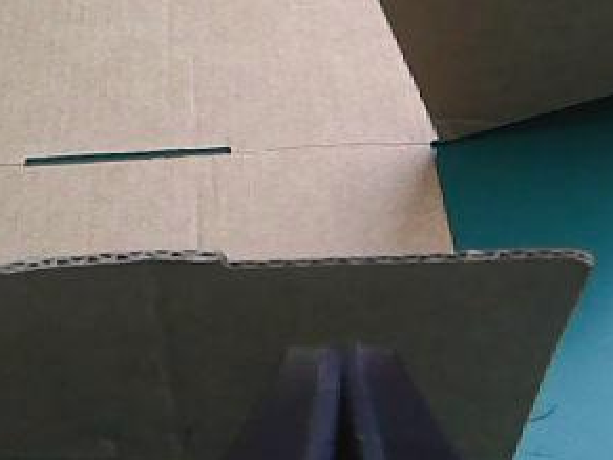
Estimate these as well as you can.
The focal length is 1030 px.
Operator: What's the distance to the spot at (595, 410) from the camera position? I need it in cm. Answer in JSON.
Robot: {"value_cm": 25.5}
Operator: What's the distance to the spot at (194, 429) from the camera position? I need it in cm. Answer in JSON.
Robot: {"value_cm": 21.3}
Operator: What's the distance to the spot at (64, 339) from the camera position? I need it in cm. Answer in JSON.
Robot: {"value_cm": 18.4}
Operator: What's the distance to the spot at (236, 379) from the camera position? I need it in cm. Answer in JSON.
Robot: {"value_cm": 19.9}
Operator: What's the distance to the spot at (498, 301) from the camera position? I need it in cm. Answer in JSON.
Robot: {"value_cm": 18.6}
